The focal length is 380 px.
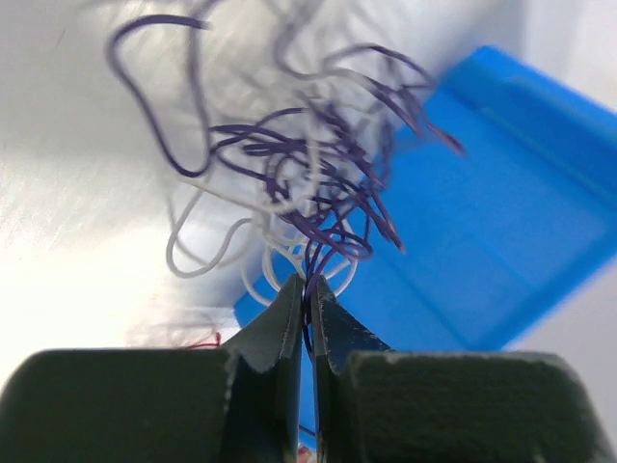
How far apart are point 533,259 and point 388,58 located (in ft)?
0.34

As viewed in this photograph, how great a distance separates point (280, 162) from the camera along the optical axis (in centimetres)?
15.4

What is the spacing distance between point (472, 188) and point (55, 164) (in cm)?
16.4

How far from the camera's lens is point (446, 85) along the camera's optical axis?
19.0 cm

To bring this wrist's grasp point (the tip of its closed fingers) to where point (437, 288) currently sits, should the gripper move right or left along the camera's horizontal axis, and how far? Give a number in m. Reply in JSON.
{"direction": "right", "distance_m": 0.060}

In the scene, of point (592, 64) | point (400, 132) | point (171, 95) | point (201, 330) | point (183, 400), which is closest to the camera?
point (183, 400)

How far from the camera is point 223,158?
14.2 centimetres

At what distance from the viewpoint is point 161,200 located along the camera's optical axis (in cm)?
13.9

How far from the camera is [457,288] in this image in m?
0.17

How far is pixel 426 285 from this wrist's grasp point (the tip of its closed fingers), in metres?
0.06

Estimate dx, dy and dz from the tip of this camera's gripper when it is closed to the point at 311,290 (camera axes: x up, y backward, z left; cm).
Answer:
(0.0, 2.9, -0.2)

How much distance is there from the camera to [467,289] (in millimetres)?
168

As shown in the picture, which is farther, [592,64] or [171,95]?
[592,64]

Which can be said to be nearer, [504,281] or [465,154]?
[504,281]

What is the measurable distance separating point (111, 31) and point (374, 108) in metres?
0.12

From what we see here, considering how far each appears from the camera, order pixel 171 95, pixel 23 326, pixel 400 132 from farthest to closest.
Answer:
pixel 400 132 > pixel 23 326 > pixel 171 95

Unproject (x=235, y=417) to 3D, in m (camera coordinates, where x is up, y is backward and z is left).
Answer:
(-0.017, -0.035, 0.007)

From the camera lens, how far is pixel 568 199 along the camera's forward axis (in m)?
0.15

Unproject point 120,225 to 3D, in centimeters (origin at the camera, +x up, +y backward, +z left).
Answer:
(0.4, -13.6, 6.9)

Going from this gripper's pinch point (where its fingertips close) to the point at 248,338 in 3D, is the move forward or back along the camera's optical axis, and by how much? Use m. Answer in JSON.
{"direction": "back", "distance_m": 0.066}

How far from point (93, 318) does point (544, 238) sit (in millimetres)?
195

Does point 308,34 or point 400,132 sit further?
point 400,132

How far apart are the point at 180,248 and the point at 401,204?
0.11 metres

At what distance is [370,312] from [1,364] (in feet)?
0.52

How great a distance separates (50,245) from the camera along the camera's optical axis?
12.4 centimetres

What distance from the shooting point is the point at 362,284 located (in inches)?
7.63

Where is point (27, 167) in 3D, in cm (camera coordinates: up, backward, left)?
(1.9, -10.2, 7.7)
